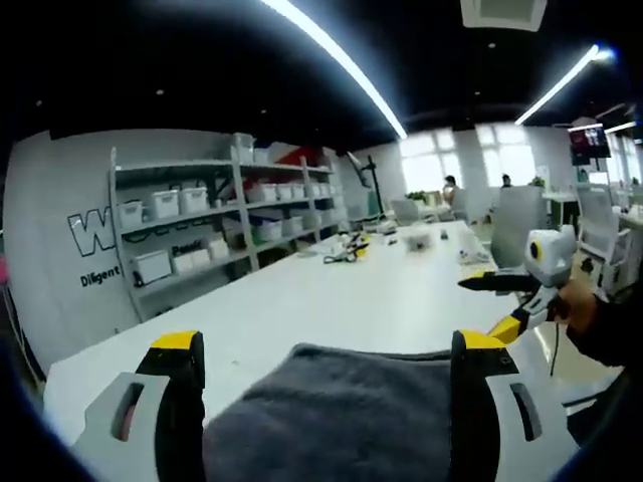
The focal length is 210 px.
At what distance from the camera does pixel column 378, row 121 appear?
Around 4.30 meters.
What's the depth of pixel column 359, row 355 in this frame?
It's about 0.34 meters away.
Where along the depth axis is pixel column 363, row 279, counting from the camera?
It's 0.76 meters away.
